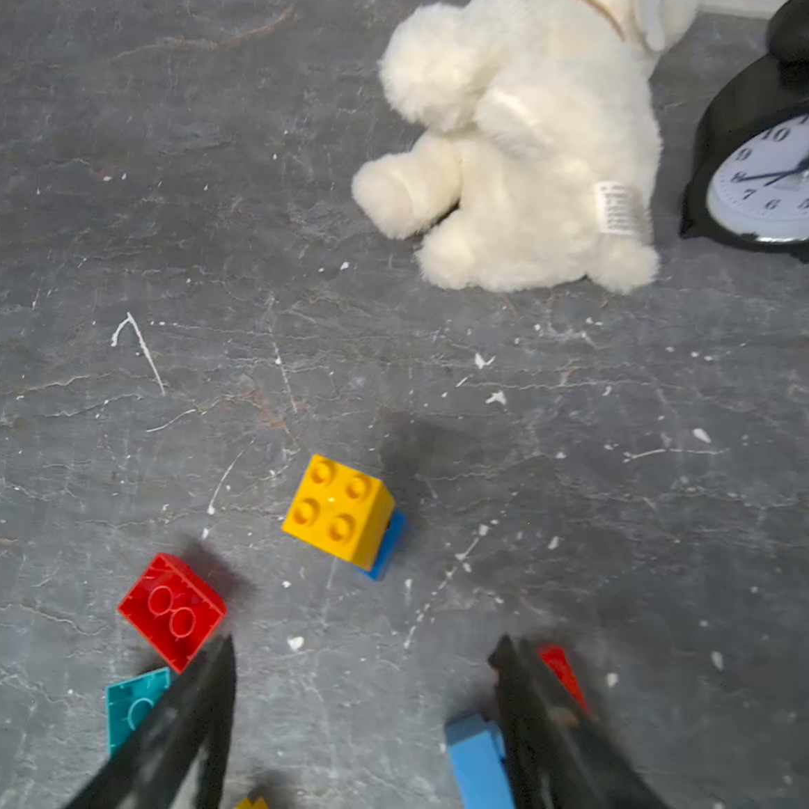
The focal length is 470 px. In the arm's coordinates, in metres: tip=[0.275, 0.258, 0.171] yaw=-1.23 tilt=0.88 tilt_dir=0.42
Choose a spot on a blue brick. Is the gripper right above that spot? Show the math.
Blue brick: pixel (474, 737)
Spot straight below the gripper: (405, 632)
Offset right in the picture ≈ 0.029 m
Offset up in the picture ≈ -0.037 m
Picture right, in the arm's axes = (cos(yaw), sin(yaw)) = (cos(-1.23), sin(-1.23)) = (0.334, -0.942)
Picture up, in the arm's axes = (-sin(yaw), cos(yaw)) = (0.942, 0.334)
Move = offset right · picture right + offset up · picture up = 0.029 · (0.334, -0.942) + (-0.037) · (0.942, 0.334) = (-0.025, -0.040) m
New position = tip + move = (0.275, 0.258) + (-0.025, -0.040) = (0.250, 0.218) m
Length of the move = √((-0.025)² + (-0.040)²) = 0.047 m
Lined up (within 0.02 m)? 0.047 ≥ 0.02, so no
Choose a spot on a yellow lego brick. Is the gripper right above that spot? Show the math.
Yellow lego brick: pixel (339, 514)
Spot straight below the gripper: (405, 632)
Offset right in the picture ≈ -0.023 m
Offset up in the picture ≈ 0.041 m
Picture right, in the arm's axes = (cos(yaw), sin(yaw)) = (cos(-1.23), sin(-1.23)) = (0.334, -0.942)
Picture up, in the arm's axes = (-sin(yaw), cos(yaw)) = (0.942, 0.334)
Move = offset right · picture right + offset up · picture up = -0.023 · (0.334, -0.942) + 0.041 · (0.942, 0.334) = (0.031, 0.035) m
New position = tip + move = (0.275, 0.258) + (0.031, 0.035) = (0.306, 0.293) m
Length of the move = √(0.031² + 0.035²) = 0.047 m
Lined up (within 0.02 m)? 0.047 ≥ 0.02, so no
